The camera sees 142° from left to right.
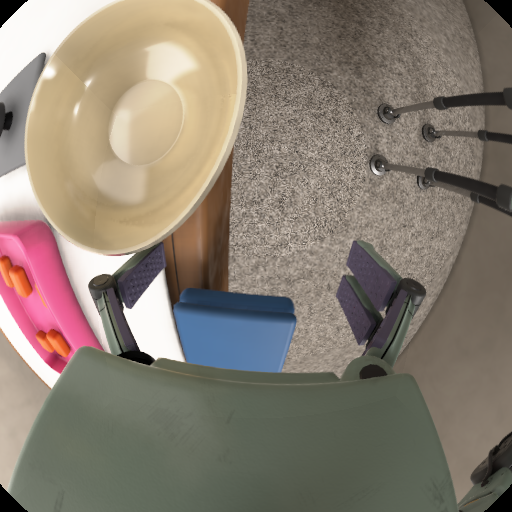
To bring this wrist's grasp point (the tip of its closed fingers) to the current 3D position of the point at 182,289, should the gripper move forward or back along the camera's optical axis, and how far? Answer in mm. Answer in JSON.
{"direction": "forward", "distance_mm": 64}

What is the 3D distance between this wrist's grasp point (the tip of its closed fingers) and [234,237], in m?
0.825

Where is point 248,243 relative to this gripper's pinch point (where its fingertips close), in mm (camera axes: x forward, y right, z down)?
(825, -34, -62)

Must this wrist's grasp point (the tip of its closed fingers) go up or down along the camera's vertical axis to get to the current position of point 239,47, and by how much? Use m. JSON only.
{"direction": "up", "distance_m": 0.087}

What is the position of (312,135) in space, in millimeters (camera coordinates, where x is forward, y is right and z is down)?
(722, 230, -491)

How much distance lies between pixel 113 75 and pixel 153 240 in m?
0.136

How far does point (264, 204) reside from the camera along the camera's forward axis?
2.851 feet

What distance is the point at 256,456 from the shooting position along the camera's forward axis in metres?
0.021

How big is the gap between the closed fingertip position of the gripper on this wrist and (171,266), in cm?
9.4

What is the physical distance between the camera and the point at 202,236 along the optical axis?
0.171 metres

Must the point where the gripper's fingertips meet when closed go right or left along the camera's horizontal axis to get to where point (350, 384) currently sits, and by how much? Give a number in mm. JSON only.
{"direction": "right", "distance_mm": 21}

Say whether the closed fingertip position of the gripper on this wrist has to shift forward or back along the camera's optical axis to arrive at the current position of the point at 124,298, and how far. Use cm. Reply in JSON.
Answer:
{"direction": "back", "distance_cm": 4.2}

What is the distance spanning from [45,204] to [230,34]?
0.494ft

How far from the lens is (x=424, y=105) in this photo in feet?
1.260

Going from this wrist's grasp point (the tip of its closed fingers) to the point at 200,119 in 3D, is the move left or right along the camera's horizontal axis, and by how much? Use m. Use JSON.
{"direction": "left", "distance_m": 0.033}

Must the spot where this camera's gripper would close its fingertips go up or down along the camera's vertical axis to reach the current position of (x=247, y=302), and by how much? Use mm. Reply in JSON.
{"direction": "down", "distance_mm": 34}

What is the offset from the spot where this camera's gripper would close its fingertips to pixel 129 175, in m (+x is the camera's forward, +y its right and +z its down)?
(-0.006, -0.092, -0.063)

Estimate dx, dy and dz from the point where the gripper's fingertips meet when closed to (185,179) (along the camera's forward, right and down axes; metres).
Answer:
(-0.013, -0.043, -0.051)

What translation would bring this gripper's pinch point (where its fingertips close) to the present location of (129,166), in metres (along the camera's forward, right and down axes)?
(-0.006, -0.093, -0.070)

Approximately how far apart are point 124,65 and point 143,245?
0.136 m
